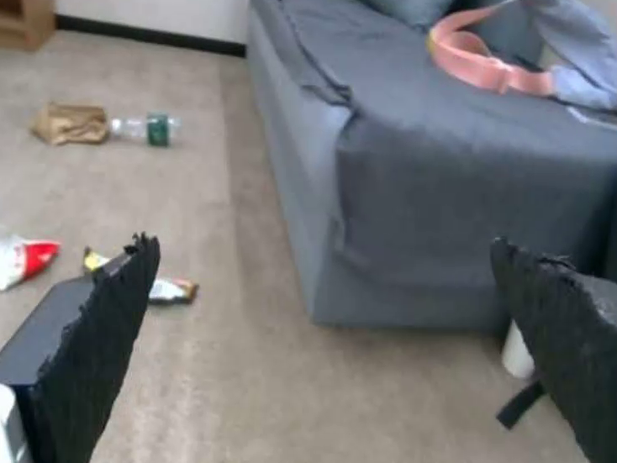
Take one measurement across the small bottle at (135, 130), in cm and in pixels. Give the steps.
True size ≈ 17.9 cm
Edges: (110, 130), (178, 130)
Apparent size = 178 - 110 = 68 px
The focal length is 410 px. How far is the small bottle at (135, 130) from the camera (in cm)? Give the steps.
Distance = focal length · true size / apparent size = 410 · 17.9 / 68 = 107.9 cm
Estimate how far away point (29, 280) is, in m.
0.684
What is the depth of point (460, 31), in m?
0.969
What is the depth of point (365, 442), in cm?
58.3
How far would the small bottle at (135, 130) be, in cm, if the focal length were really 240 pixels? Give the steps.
Distance = focal length · true size / apparent size = 240 · 17.9 / 68 = 63.2 cm
